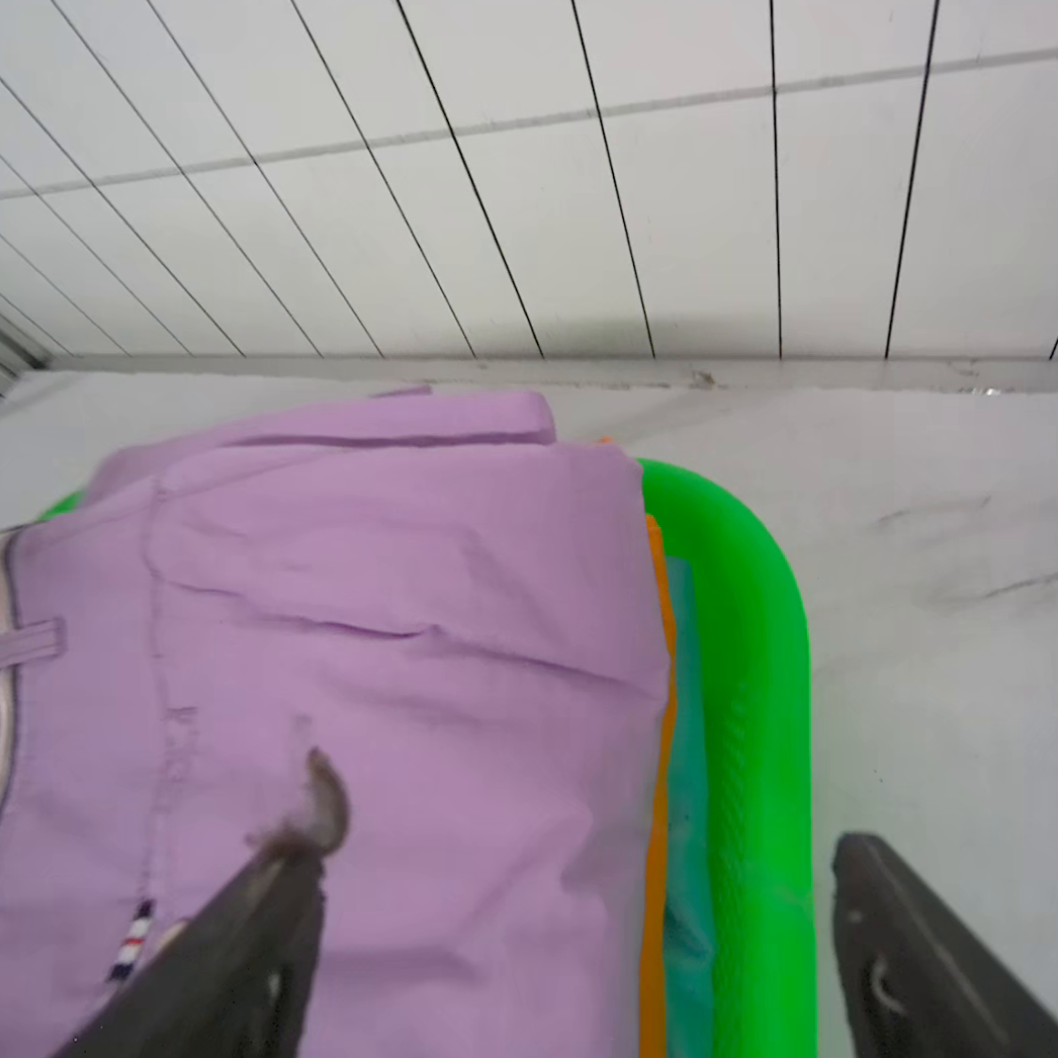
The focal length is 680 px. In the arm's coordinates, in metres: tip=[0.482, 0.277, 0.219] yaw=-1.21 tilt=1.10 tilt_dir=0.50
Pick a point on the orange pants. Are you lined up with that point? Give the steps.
Orange pants: pixel (655, 821)
Where the gripper would land if lowered straight down: (710, 944)
Gap right in the picture ≈ -0.009 m
Gap up in the picture ≈ 0.026 m
Picture right, in the arm's axes = (cos(yaw), sin(yaw)) = (cos(-1.21), sin(-1.21)) = (0.353, -0.936)
Picture up, in the arm's axes = (-sin(yaw), cos(yaw)) = (0.936, 0.353)
Move = gap right · picture right + gap up · picture up = -0.009 · (0.353, -0.936) + 0.026 · (0.936, 0.353) = (0.021, 0.018) m
New position = tip + move = (0.482, 0.277) + (0.021, 0.018) = (0.503, 0.295) m
Length of the move = √(0.021² + 0.018²) = 0.028 m
Lined up (within 0.02 m)? 0.028 ≥ 0.02, so no
